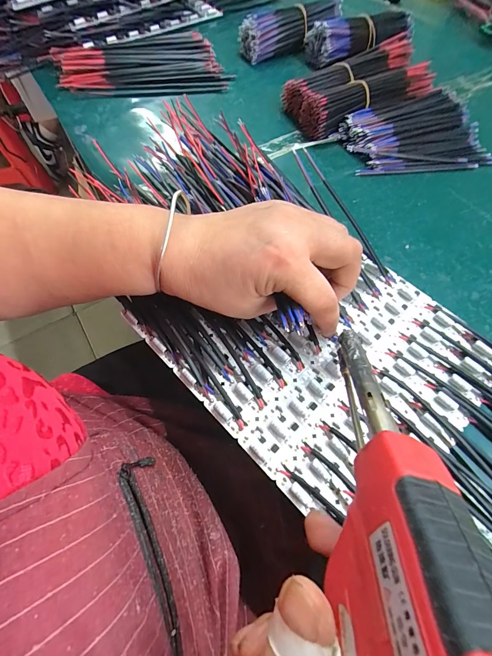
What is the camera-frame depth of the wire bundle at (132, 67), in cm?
40.2
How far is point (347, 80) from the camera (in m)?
0.362
